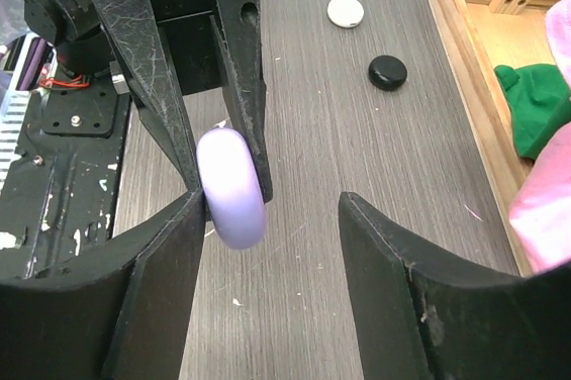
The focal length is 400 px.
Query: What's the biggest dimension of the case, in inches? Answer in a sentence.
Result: That's around 1.9 inches.
